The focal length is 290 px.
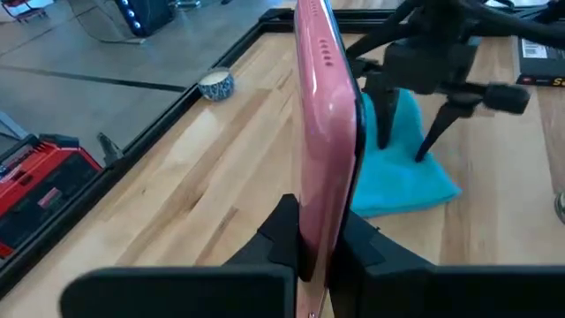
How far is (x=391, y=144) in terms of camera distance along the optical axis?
0.336 metres

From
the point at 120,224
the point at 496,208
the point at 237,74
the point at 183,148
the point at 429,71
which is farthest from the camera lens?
the point at 237,74

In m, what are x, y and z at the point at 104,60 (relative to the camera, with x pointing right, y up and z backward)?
(-1.983, 1.115, -3.127)

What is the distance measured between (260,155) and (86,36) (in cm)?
462.0

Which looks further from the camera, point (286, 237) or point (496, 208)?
point (496, 208)

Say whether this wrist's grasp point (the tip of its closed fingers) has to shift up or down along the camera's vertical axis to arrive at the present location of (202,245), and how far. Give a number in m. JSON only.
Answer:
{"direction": "down", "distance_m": 0.070}

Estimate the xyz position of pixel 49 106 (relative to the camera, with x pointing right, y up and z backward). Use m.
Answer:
(-2.174, 0.512, -2.624)

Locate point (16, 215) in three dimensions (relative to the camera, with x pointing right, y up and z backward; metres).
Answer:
(-1.160, -0.231, -1.227)

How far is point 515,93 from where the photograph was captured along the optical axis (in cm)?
23.3

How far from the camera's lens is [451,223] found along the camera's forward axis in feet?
0.885

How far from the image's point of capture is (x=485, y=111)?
14.64 inches

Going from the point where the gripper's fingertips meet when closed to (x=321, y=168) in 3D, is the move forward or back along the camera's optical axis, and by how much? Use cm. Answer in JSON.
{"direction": "back", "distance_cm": 5.1}

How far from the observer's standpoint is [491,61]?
443 millimetres

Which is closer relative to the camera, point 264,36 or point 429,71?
point 429,71

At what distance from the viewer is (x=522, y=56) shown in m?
0.410

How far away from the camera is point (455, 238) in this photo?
25.8cm

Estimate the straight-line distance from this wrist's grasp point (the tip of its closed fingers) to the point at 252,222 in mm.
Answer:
214

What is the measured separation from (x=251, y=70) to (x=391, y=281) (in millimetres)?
549

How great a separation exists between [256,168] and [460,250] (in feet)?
0.777

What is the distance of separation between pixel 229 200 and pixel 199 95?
0.256m

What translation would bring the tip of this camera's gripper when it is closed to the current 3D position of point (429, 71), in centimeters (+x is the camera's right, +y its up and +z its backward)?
(11.0, 9.4, -12.7)

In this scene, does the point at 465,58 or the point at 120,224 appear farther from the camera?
the point at 120,224

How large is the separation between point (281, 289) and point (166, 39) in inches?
144.94

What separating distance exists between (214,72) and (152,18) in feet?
11.712

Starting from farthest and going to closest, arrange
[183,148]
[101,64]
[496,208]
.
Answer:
[101,64] → [183,148] → [496,208]

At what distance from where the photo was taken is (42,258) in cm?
34.0

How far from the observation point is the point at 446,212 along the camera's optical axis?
0.280 meters
